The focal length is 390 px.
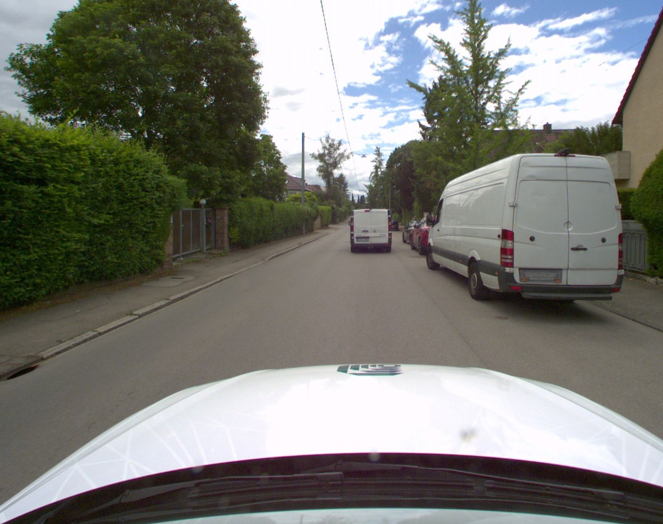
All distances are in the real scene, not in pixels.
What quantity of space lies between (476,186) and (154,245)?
27.1ft

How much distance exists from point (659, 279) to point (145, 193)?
11.7m

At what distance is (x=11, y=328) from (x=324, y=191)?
71.2 metres

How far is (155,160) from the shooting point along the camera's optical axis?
10128mm

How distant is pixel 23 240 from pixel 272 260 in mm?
9199

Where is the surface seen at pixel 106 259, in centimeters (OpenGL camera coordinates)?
(-476, 10, -880)

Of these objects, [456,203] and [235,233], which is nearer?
[456,203]

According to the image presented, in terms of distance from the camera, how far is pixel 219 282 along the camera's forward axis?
10.5 metres

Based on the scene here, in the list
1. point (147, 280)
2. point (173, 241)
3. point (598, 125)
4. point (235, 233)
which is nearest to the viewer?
point (147, 280)

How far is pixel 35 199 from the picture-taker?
6.66 m

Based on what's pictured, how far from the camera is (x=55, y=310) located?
706 centimetres

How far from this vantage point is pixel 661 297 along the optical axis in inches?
269

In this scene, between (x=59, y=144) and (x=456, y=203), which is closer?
(x=59, y=144)

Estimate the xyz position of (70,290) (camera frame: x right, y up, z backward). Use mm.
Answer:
(-5080, -511, -8243)

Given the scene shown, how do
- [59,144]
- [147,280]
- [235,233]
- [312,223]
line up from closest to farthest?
[59,144] → [147,280] → [235,233] → [312,223]

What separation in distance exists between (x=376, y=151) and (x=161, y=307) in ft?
170

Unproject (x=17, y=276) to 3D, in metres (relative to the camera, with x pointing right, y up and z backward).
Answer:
(-4.93, -0.19, -6.68)

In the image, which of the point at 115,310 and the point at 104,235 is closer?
the point at 115,310

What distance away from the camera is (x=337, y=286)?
8.85 meters

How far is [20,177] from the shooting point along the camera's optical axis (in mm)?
6432

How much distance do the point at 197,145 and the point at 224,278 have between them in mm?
6953

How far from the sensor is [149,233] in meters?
10.4

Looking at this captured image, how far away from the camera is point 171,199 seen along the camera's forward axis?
1115 centimetres
